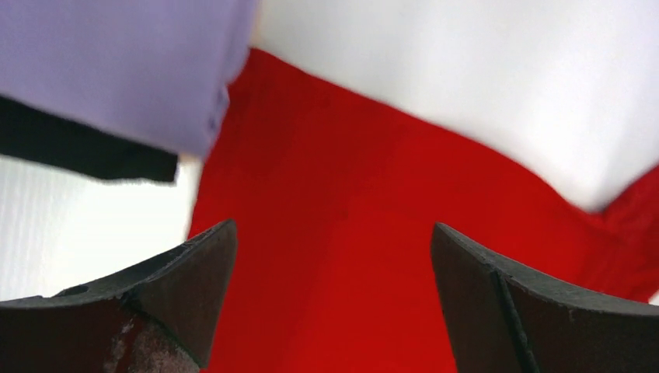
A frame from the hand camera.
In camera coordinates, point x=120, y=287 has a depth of 0.075 meters.
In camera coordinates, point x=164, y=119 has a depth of 0.147 meters.
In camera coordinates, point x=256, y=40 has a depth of 0.224 meters.
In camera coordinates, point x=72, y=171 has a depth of 0.165 meters.
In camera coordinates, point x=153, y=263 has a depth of 0.094 meters.
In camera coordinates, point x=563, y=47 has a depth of 0.311 meters.
